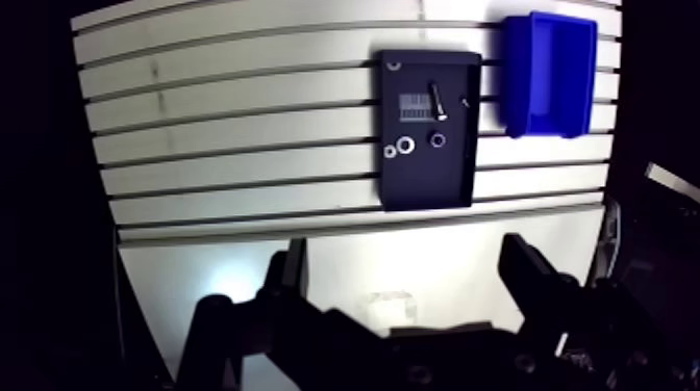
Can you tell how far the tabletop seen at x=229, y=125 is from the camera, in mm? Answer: ~500 millimeters.
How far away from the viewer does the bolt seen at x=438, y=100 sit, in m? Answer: ~0.482 meters.
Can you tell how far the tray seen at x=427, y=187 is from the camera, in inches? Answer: ~21.3 inches.
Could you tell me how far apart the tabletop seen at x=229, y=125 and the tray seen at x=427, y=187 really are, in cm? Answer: ~27.9 centimeters.
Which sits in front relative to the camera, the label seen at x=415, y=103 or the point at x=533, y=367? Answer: The point at x=533, y=367.
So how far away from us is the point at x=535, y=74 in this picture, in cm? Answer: ~48.3 centimeters.
